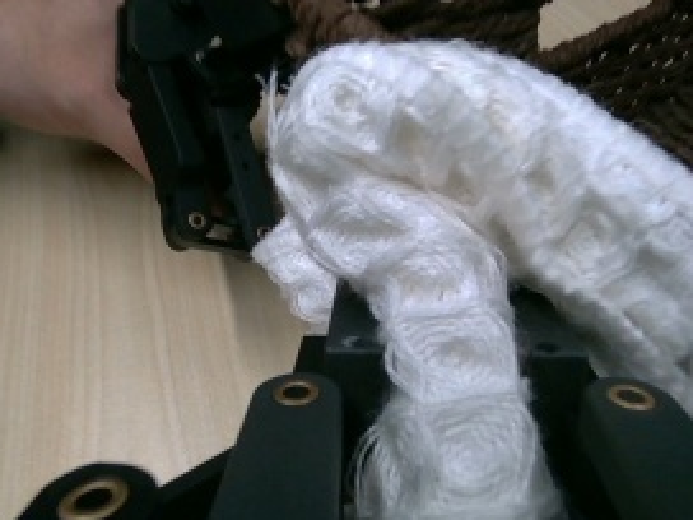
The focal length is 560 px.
The cloth at pixel column 500, row 253 — depth (millimeters)? No need to be exact. Reply in plain English.
Answer:
87 millimetres.
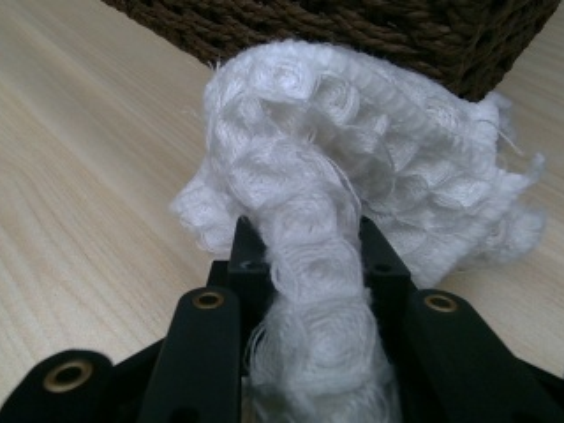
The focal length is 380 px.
The white cloth at pixel column 349, row 177 — depth (millimeters)? No need to be exact. Reply in plain English.
Answer:
94 millimetres.
